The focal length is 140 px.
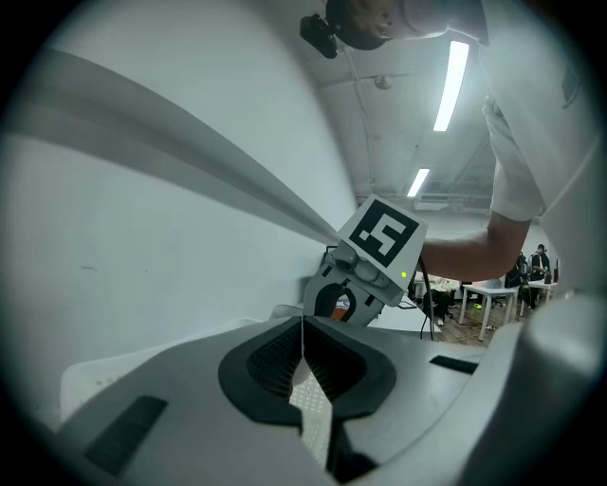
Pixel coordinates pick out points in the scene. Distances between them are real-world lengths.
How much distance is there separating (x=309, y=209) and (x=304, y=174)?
24.4 cm

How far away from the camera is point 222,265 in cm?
54.5

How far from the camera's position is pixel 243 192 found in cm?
63.4

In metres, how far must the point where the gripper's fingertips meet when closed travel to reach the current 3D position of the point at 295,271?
1.00

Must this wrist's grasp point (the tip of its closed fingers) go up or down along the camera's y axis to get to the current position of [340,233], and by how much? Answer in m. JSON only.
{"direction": "up", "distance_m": 0.066}

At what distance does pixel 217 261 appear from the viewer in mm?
527

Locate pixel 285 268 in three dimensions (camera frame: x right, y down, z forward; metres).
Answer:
(-0.125, 0.175, 0.982)

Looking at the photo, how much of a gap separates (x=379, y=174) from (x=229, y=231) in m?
3.59

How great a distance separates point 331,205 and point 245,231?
1011 millimetres

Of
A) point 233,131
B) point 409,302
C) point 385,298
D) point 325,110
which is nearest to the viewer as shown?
point 385,298

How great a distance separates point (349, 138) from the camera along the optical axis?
2.01m

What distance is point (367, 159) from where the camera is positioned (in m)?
2.47

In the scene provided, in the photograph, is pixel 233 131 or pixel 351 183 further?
pixel 351 183

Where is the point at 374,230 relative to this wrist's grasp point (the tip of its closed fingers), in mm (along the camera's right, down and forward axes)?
(68, -67, 35)

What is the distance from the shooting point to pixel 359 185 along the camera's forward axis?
3.39 m

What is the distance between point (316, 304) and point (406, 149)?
3.33 m

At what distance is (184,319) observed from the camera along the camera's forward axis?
1.261 feet

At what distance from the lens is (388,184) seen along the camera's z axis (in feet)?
10.98

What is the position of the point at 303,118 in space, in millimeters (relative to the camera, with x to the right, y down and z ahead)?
(1, -926, 860)

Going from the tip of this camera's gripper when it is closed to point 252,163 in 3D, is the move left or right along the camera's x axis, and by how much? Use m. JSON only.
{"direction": "left", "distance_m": 0.210}

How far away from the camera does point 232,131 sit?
378 mm

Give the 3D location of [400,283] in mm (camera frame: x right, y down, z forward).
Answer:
(92, 38, 119)

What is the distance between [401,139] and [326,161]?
192.8 cm

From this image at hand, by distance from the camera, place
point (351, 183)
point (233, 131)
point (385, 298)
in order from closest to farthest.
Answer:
1. point (385, 298)
2. point (233, 131)
3. point (351, 183)

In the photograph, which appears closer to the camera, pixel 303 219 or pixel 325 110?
pixel 303 219

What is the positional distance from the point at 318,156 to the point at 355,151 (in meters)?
1.74

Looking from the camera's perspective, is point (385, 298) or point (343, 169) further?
point (343, 169)
